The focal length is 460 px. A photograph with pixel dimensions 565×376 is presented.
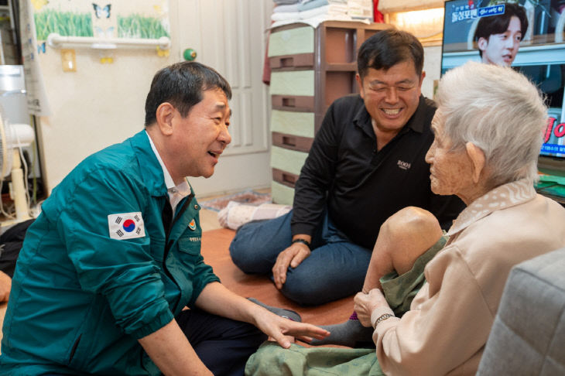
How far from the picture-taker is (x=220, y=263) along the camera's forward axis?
2.42 metres

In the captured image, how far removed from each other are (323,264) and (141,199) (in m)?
1.02

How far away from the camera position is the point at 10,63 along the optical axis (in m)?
3.51

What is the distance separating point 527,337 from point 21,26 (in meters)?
3.69

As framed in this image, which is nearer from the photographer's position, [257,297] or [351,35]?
[257,297]

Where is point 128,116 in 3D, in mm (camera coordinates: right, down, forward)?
(-1123, -523, 3389)

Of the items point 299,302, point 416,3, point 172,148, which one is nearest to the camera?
point 172,148

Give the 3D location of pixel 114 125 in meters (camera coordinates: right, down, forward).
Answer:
(-1.21, -0.45, 3.35)

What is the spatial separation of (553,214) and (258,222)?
171cm

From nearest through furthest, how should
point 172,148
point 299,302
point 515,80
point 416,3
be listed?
point 515,80, point 172,148, point 299,302, point 416,3

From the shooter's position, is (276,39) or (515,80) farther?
(276,39)

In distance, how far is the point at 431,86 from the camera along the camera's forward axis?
291cm

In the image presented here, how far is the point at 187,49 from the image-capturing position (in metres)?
3.46

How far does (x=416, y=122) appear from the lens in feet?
5.90

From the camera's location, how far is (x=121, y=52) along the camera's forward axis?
129 inches

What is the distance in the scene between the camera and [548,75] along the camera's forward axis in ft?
6.12

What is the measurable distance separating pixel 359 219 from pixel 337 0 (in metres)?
1.52

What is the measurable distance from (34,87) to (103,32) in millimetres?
611

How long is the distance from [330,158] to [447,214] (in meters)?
0.54

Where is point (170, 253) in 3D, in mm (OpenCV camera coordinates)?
(-284, 166, 1177)

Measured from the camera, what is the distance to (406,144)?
1814mm

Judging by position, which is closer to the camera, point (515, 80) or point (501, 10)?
point (515, 80)

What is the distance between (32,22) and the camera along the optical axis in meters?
2.96
